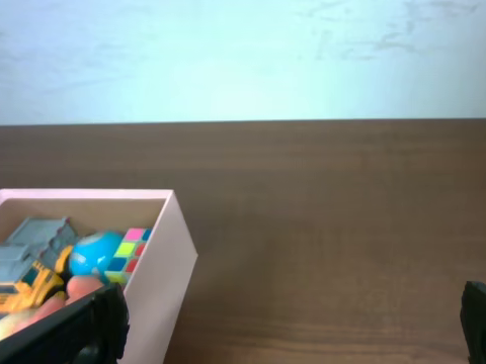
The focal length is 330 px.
the truck at pixel <19, 278> left-right relation to gripper - left
the toy at pixel <93, 251> side relative to gripper (left/right) - left
